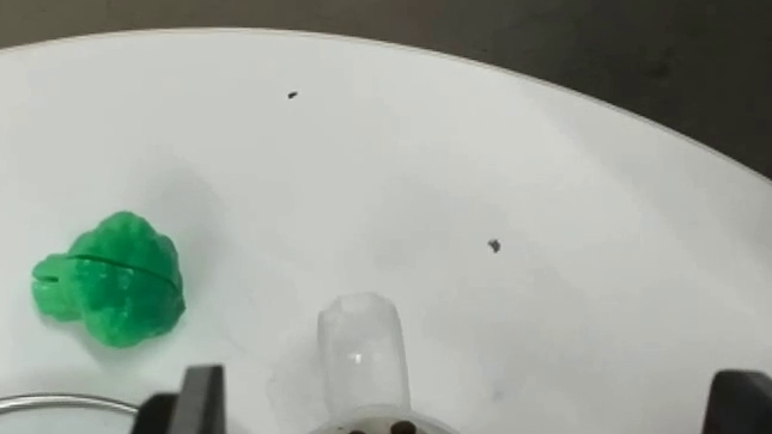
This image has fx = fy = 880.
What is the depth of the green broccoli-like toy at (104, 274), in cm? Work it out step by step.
True size ≈ 4.8 cm
Opposite edges: (79, 236), (147, 339)
Size in the image = √((147 - 79)² + (339 - 236)²) = 123 px
Distance = focal length × true size / size in the image = 880 × 4.8 / 123 = 34.3 cm
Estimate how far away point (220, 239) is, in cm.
38.5
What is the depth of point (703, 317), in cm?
36.2
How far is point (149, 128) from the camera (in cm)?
39.2
